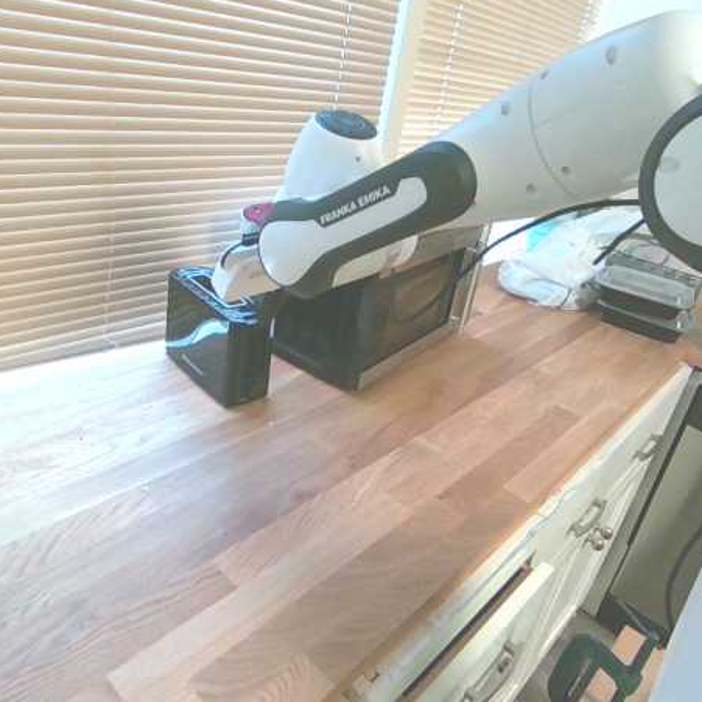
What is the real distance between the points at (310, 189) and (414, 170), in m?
0.210
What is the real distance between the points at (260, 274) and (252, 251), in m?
0.040
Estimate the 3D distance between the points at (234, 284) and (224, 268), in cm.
2.2
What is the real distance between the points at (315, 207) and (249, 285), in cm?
23.2
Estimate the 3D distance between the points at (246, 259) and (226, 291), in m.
0.052
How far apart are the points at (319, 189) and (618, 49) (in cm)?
34.0
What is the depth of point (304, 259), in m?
0.580
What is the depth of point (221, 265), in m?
0.746
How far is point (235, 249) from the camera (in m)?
0.720
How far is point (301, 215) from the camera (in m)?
0.573
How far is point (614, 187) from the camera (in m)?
0.441
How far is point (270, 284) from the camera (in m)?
0.794
